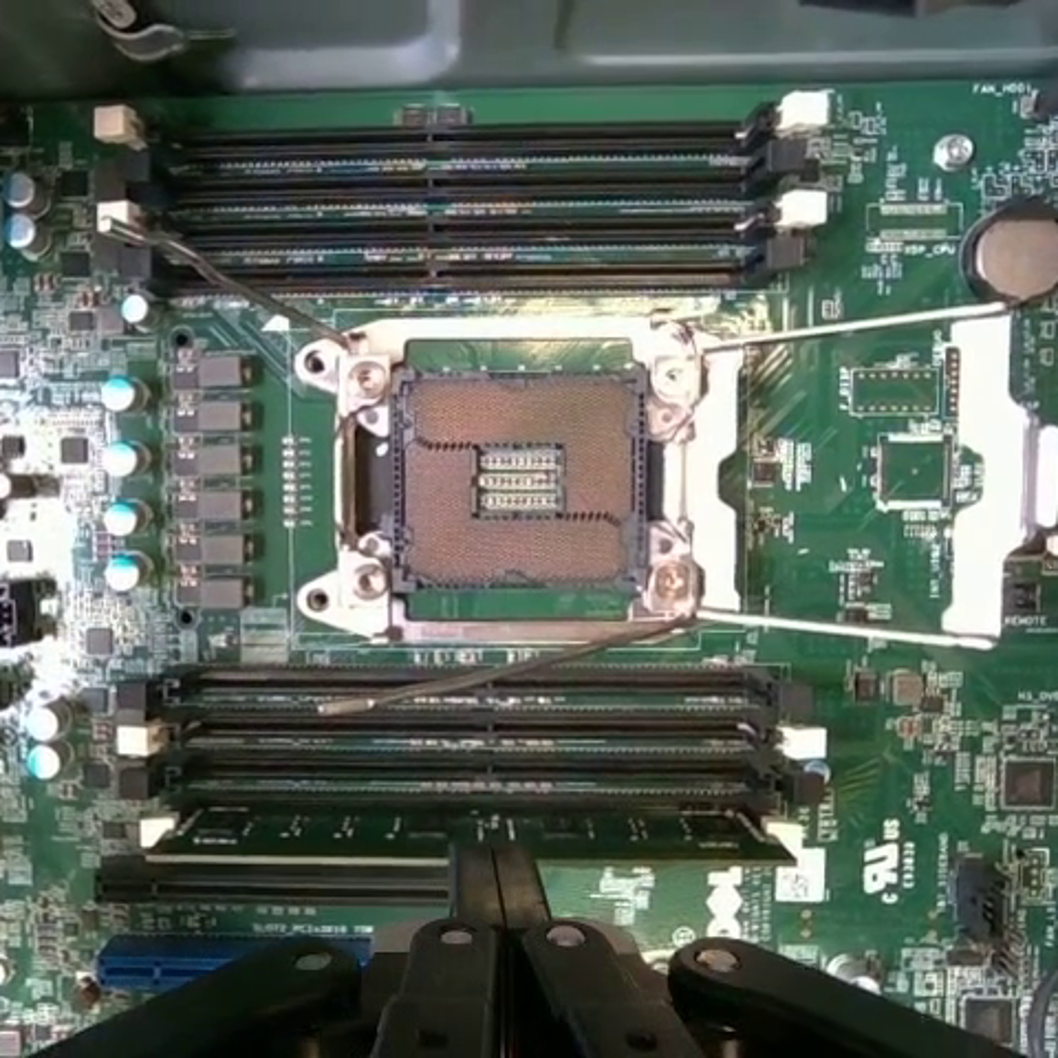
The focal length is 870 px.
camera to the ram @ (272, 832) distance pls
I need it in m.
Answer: Approximately 0.194 meters.
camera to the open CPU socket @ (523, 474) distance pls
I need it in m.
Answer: Approximately 0.205 meters.
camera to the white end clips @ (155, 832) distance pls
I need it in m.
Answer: Approximately 0.195 meters.
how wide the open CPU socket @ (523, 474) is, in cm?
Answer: Approximately 8.7 centimeters.
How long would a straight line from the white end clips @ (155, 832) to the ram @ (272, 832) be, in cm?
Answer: Approximately 2.7 centimeters.
